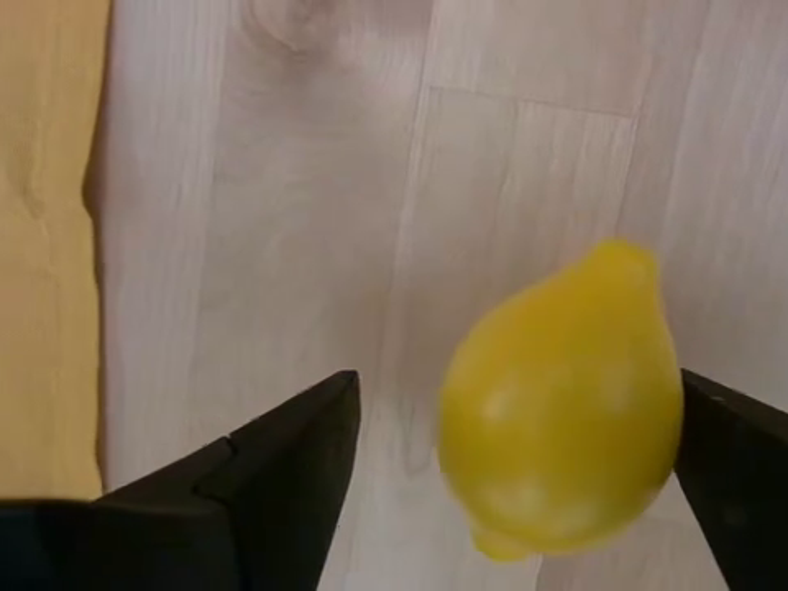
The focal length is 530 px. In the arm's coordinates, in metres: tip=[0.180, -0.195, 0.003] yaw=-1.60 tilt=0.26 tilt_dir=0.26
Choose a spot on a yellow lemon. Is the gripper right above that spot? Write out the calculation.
Yellow lemon: at (563, 403)
Going straight down, the gripper lands at: (497, 393)
Gap right in the image ≈ 0.011 m
Gap up in the image ≈ 0.003 m
Image right, in the arm's axes = (cos(yaw), sin(yaw)) = (cos(-1.60), sin(-1.60)) = (-0.029, -1.000)
Image up, in the arm's axes = (-sin(yaw), cos(yaw)) = (1.000, -0.029)
Move = gap right * image right + gap up * image up = 0.011 * (-0.029, -1.000) + 0.003 * (1.000, -0.029) = (0.003, -0.011) m
Goal = tip + move = (0.180, -0.195) + (0.003, -0.011) = (0.183, -0.206) m
Distance to move = sqrt(0.003^2 + (-0.011)^2) = 0.011 m
Lined up (within 0.02 m)? 0.011 < 0.02, so yes
